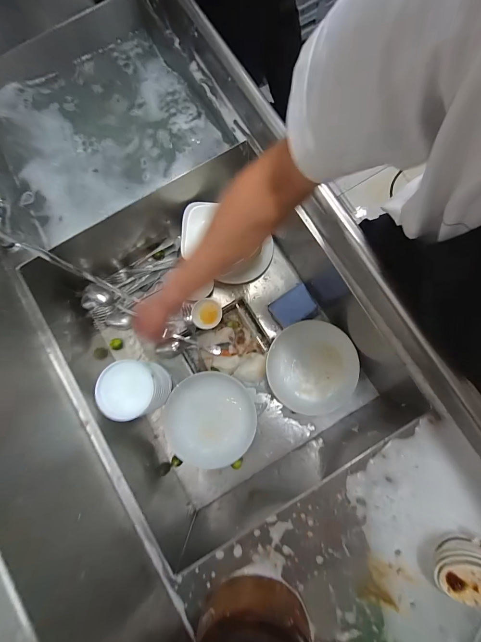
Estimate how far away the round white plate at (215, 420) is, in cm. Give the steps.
Edges: (209, 371), (209, 469)
Actual size ≈ 23.1 cm
Apparent size = 469 − 371 = 98 px
Focal length ≈ 290 px
Distance = focal length × actual size ÷ apparent size = 290 × 23.1 ÷ 98 = 68.4 cm
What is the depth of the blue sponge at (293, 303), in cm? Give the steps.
Edges: (274, 320), (311, 296)
Actual size ≈ 10.8 cm
Apparent size = √((311 − 274)² + (320 − 296)²) = 44 px
Distance = focal length × actual size ÷ apparent size = 290 × 10.8 ÷ 44 = 71.2 cm
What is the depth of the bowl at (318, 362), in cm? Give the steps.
Edges: (312, 320), (312, 416)
Actual size ≈ 21.9 cm
Apparent size = 416 − 320 = 96 px
Distance = focal length × actual size ÷ apparent size = 290 × 21.9 ÷ 96 = 66.2 cm
